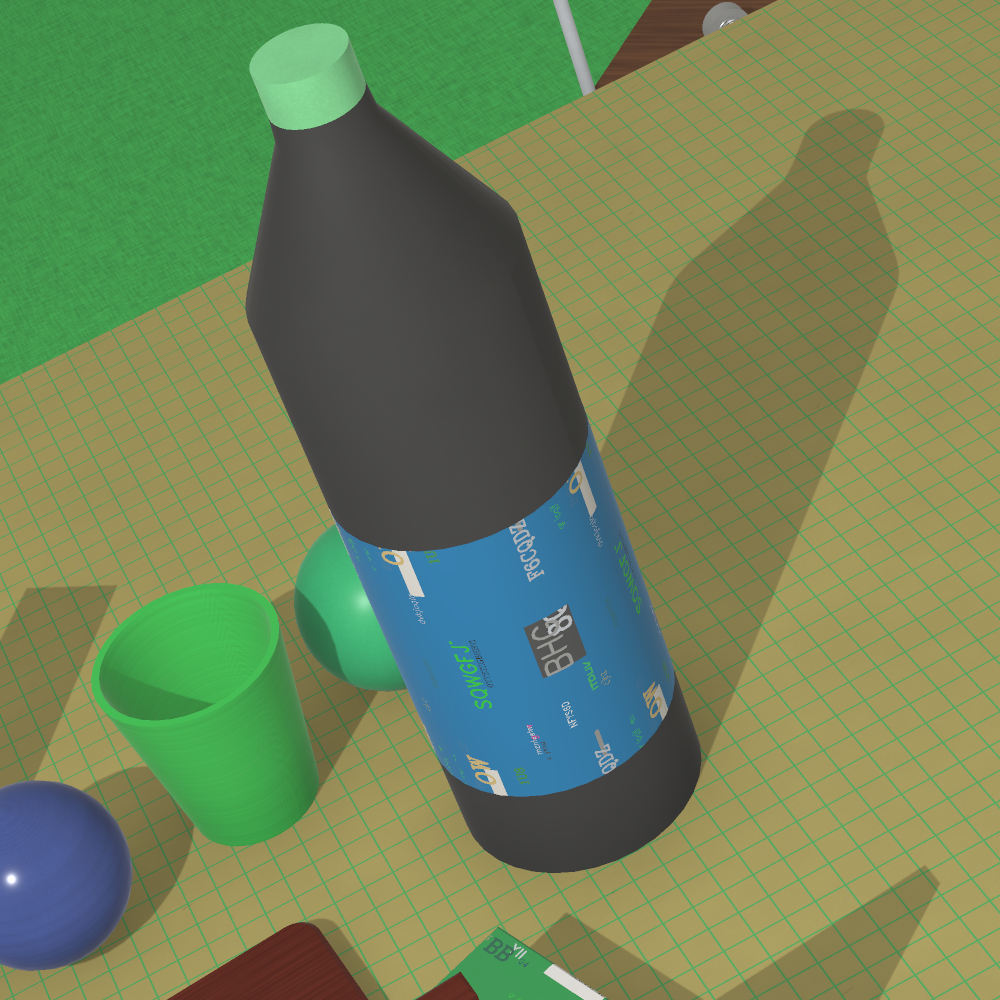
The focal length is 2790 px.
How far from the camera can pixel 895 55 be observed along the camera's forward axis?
127.7 centimetres

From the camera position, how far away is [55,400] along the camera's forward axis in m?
1.262

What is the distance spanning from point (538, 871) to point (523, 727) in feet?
0.243

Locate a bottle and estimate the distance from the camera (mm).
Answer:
(462, 472), 846 mm

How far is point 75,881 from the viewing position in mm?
958

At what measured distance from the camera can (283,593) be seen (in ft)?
3.662

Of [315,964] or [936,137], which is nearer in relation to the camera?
[315,964]

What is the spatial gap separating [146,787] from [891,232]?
15.44 inches

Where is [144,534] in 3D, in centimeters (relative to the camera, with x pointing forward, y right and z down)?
(117.0, -14.9, 1.4)

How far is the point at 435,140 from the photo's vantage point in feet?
9.725

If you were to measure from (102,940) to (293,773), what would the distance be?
0.090 metres

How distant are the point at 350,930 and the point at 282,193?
0.286 m

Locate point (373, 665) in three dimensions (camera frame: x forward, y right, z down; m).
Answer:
(1.018, -0.046, 0.060)

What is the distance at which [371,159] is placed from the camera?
80.5 cm

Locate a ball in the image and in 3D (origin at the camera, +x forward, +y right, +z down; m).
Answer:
(58, 875), at (0.956, -0.151, 0.128)

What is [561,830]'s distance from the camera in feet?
3.109

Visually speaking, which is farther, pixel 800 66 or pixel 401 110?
pixel 401 110

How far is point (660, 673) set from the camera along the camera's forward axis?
943mm

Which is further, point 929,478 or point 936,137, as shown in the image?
point 936,137
